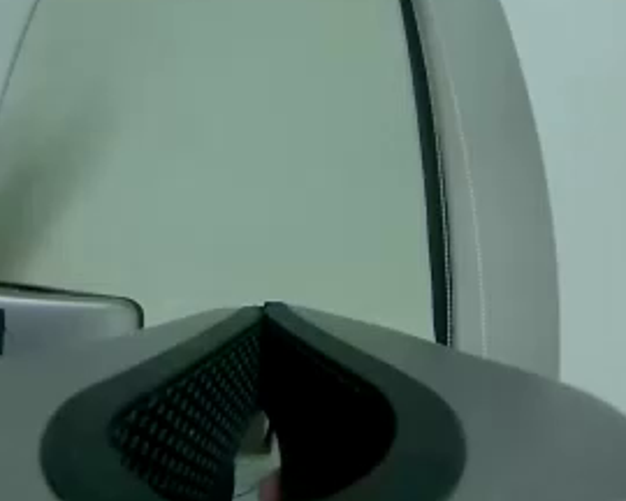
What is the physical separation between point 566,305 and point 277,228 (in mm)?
346

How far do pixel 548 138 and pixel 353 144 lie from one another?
26.3cm

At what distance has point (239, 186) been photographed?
473 millimetres

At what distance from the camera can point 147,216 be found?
0.454 meters

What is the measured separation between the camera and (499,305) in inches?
16.54

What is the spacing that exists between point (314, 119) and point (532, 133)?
293 mm

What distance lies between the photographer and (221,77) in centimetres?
47.1

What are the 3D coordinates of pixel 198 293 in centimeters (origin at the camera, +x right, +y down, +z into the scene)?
(-15.0, 6.1, 46.2)

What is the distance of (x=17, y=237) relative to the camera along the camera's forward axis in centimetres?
42.7

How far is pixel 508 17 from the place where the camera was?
1.057 feet

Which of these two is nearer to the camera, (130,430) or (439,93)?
(130,430)

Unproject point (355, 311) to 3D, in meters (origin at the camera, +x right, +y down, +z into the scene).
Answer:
(0.058, 0.084, 0.492)

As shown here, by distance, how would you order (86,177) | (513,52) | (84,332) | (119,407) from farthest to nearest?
(86,177) > (513,52) > (84,332) > (119,407)

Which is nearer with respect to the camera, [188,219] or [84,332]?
[84,332]

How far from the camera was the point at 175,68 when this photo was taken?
46.0 cm

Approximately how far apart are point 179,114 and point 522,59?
45.9cm

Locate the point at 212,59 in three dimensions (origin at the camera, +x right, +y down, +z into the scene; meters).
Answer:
(-0.156, -0.292, 0.469)

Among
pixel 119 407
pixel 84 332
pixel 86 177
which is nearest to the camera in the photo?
pixel 119 407

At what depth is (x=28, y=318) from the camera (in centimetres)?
11.4

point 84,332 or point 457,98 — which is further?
point 457,98

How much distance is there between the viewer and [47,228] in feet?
1.422

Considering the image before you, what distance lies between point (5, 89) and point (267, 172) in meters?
0.486

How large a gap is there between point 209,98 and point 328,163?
0.203 metres
